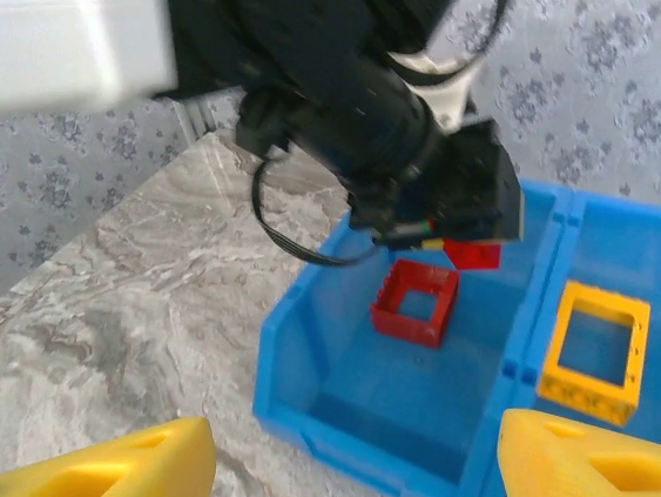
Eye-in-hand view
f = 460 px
Need the closer of pixel (379, 162) and pixel (399, 340) to the camera. pixel (379, 162)
Is the held brick near (476, 255) nearer the camera than pixel (228, 373), or is it the reverse? the held brick near (476, 255)
Say whether pixel (268, 442) sits closer to the lens than pixel (250, 48) does. Write 1 for yes and 0 for no. 0
how far past pixel (51, 376) is pixel (207, 257), depth-wise
Measure in centimetres. 8.6 centimetres
Distance from pixel (379, 162) to the held brick near (476, 255) (centimetres)? 12.1 centimetres
What's the distance between pixel (228, 373) and pixel (268, 442) (centimetres)? 7.6 centimetres
